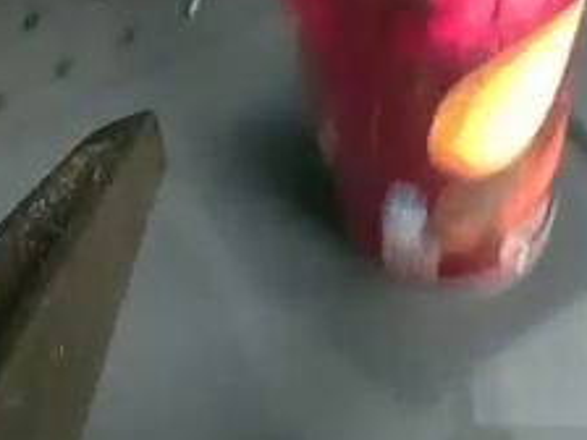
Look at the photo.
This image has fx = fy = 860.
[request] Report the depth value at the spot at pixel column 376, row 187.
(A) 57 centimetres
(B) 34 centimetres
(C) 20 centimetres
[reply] (C)
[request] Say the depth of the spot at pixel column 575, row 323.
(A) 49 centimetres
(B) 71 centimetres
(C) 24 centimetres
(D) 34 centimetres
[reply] (C)
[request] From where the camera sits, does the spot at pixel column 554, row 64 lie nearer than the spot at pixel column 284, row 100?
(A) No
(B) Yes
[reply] (B)
